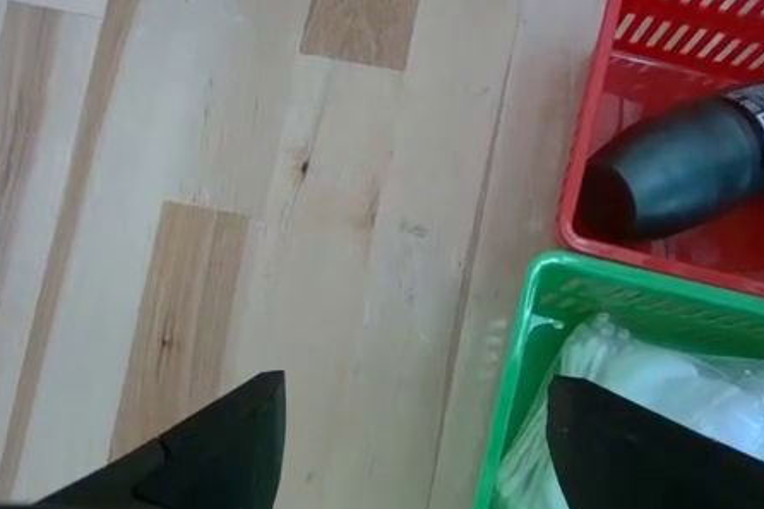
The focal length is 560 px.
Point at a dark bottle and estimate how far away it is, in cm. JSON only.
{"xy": [699, 158], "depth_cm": 18.9}
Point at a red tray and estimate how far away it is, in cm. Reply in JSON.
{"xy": [692, 38], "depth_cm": 21.8}
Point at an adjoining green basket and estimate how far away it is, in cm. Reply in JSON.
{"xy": [692, 317], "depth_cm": 18.8}
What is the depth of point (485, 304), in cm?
23.0
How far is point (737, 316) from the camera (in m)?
0.18
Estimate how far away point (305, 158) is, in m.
0.24
